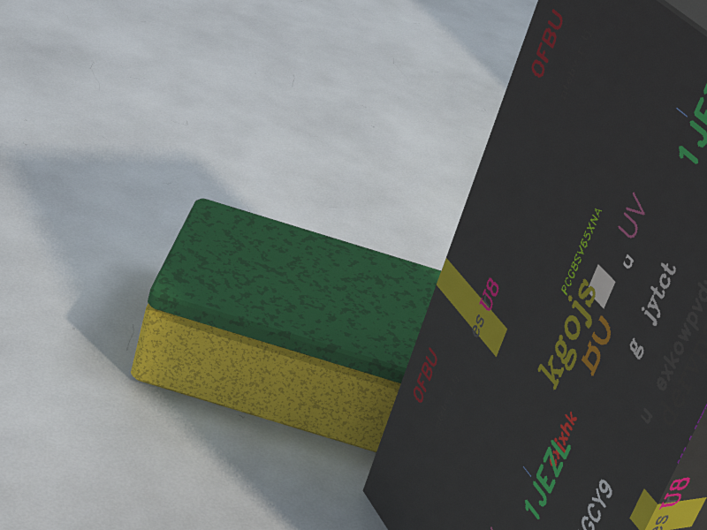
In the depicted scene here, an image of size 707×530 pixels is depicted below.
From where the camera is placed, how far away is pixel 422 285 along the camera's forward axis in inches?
18.63

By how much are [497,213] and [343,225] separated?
0.208 m

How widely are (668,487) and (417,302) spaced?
0.163 meters

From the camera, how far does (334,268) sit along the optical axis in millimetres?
467

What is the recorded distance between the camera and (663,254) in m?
0.310

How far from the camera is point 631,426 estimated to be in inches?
12.63

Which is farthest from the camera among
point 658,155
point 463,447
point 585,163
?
point 463,447

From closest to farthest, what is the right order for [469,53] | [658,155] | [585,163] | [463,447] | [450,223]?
[658,155], [585,163], [463,447], [450,223], [469,53]

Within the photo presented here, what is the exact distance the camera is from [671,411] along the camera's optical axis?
0.309 meters

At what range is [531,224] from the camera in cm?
35.1

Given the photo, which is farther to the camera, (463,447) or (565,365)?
(463,447)

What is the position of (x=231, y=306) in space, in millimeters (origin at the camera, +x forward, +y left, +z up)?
(431, 38, -13)

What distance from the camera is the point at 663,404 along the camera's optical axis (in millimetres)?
311

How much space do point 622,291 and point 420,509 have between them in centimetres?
10.8

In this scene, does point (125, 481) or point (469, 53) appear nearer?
point (125, 481)

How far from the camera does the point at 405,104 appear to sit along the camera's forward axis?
690mm

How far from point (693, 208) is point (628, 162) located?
0.076 ft

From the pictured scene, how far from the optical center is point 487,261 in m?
0.368

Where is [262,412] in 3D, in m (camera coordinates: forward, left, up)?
(0.441, 0.029, -0.047)

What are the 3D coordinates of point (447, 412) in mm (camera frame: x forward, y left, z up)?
(386, -26, -41)

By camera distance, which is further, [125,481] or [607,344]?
[125,481]

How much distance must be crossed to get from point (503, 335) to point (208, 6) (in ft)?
1.355

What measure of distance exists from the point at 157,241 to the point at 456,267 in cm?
17.1
